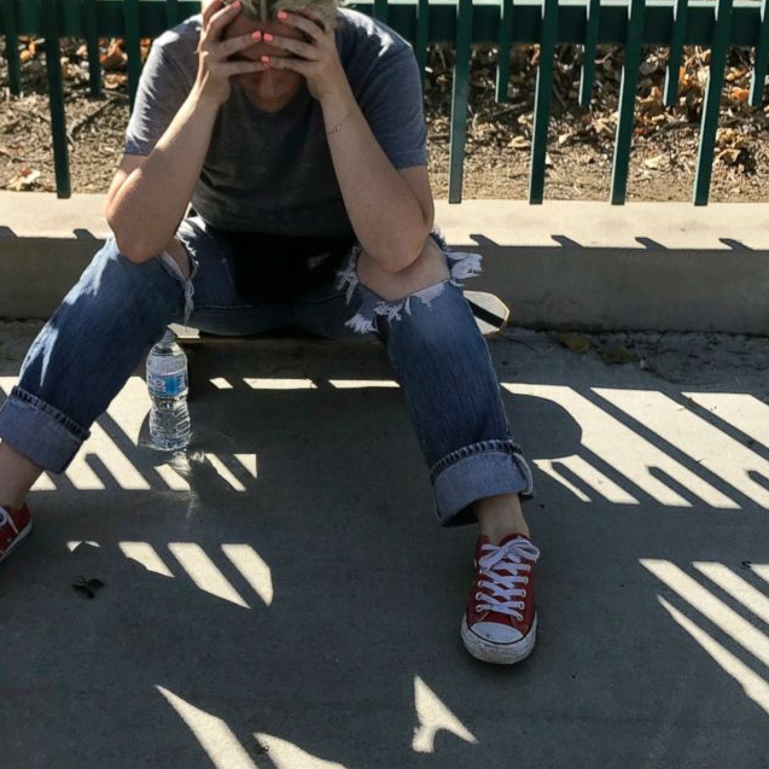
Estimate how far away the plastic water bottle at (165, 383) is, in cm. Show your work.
Edge pixels: (168, 328), (172, 452)
Real span ~ 32.4 cm
Span in the image = sqrt((172 - 168)**2 + (452 - 328)**2) = 124 px
Focal length ~ 1350 px
Distance = focal length * real span / span in the image = 1350 * 32.4 / 124 = 352.7 cm
